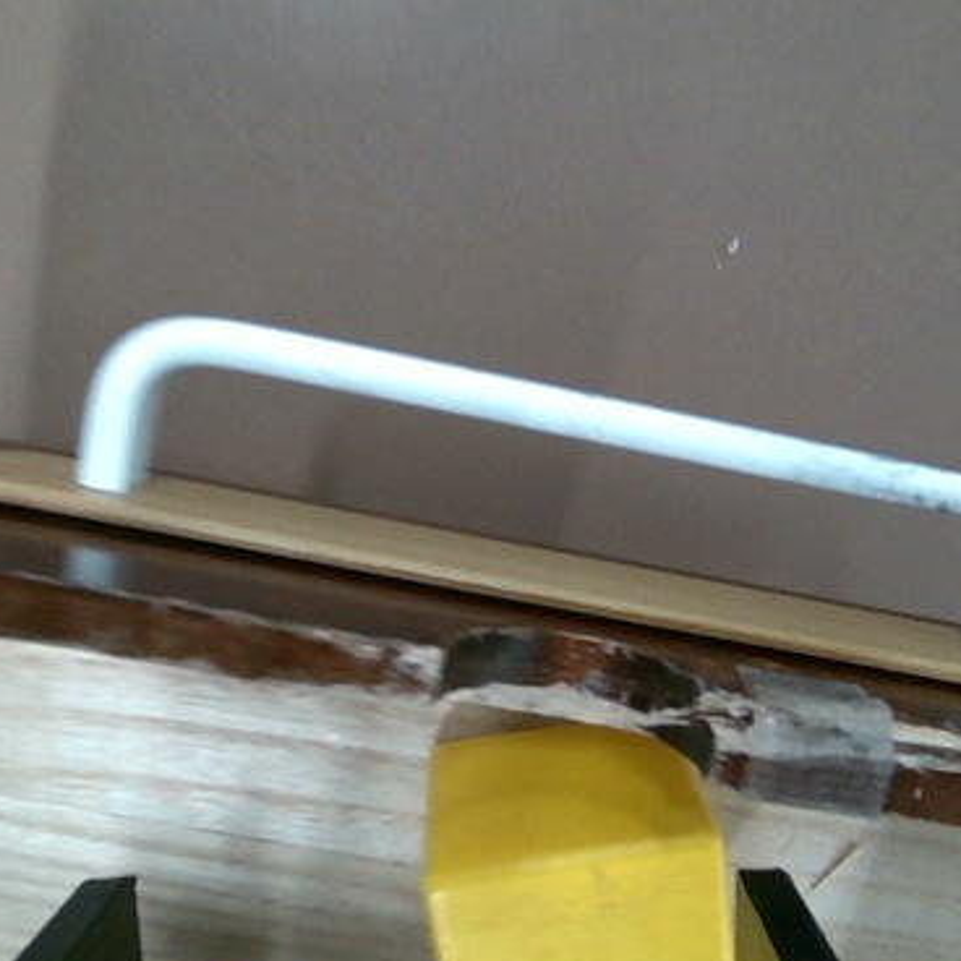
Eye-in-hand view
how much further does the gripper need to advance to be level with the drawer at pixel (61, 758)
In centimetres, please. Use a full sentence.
Along the gripper's pointing direction, the drawer at pixel (61, 758) lies ahead of the fingertips by 4.0cm.
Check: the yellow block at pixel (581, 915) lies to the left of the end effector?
No
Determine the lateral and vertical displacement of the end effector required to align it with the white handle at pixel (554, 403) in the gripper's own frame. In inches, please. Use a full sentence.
It's 0.7in to the right and 3.1in up in the gripper's frame.
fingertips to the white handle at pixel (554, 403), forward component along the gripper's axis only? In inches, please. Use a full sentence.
The forward offset of the white handle at pixel (554, 403) from the gripper's fingertips along the approach axis is 0.2in.
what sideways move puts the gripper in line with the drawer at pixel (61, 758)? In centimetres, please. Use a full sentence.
The side-to-side move that centers the gripper on the drawer at pixel (61, 758) is 7.9cm to the left.
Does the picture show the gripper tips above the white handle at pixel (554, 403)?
No.
